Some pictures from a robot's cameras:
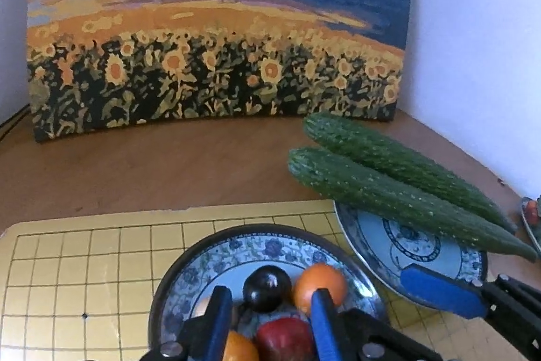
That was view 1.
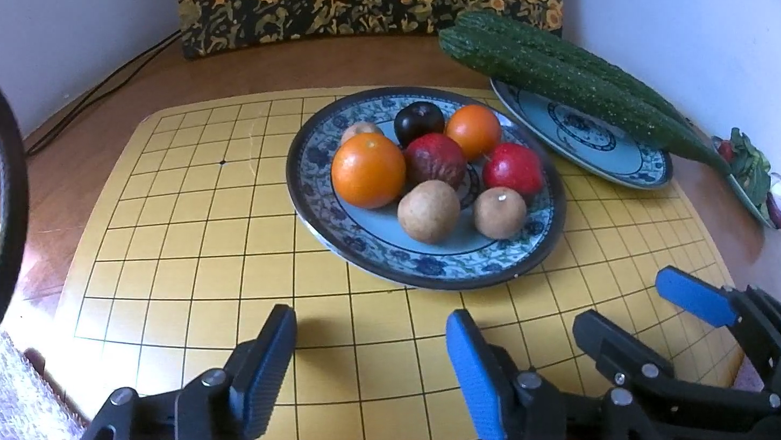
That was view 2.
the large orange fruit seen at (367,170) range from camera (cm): 13
